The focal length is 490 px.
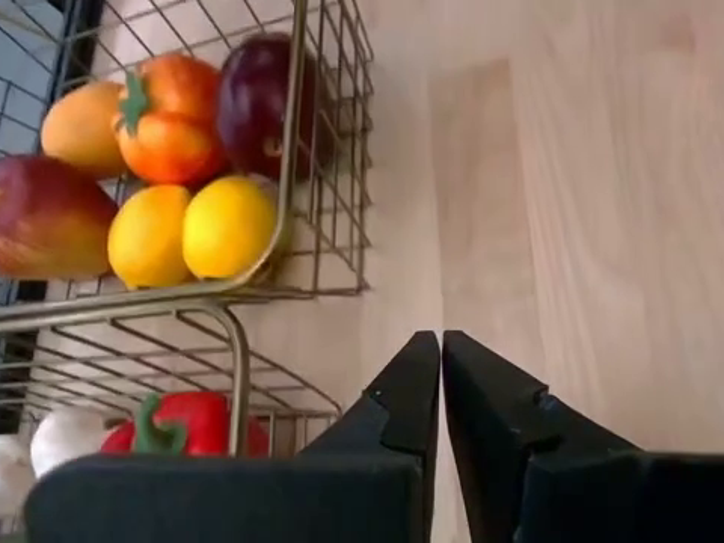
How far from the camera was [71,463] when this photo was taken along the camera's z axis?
3.6cm

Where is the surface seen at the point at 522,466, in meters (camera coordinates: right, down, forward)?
(0.020, 0.024, 0.059)

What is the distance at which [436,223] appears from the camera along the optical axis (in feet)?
0.872

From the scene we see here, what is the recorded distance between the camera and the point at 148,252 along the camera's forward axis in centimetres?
28.6

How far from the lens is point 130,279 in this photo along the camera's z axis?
29.2 centimetres

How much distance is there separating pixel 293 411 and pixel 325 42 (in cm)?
24.0

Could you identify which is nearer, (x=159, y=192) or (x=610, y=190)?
(x=610, y=190)

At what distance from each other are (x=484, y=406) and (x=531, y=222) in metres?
0.190

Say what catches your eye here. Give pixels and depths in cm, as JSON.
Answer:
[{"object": "red apple", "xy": [38, 214], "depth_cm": 28.8}, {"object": "dark red fruit", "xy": [263, 104], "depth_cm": 26.7}, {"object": "green stalk", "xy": [134, 101], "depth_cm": 29.8}, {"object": "red pepper", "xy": [180, 426], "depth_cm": 22.1}]

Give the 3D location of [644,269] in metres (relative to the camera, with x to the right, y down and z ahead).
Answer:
(0.131, -0.001, 0.217)

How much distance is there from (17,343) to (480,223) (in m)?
0.325

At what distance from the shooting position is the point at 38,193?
292 millimetres

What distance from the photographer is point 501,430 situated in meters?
0.066

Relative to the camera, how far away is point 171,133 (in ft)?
0.951

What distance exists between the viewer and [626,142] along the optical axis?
23.7 centimetres

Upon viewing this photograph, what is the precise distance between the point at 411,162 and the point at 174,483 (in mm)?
263

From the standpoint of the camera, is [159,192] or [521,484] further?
[159,192]

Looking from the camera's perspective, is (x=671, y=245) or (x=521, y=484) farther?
(x=671, y=245)
